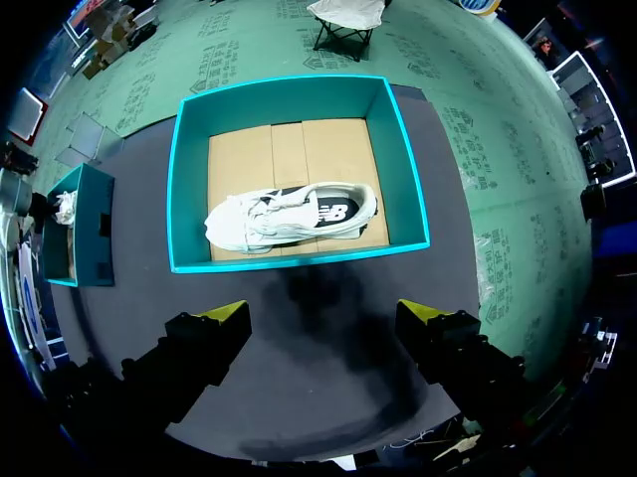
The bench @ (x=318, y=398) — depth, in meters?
About 0.356 meters
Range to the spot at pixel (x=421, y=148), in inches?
About 17.4 inches
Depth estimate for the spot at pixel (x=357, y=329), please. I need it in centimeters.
About 38.3 centimeters
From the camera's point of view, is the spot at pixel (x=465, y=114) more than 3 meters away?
No
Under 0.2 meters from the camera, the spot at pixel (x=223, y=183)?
No
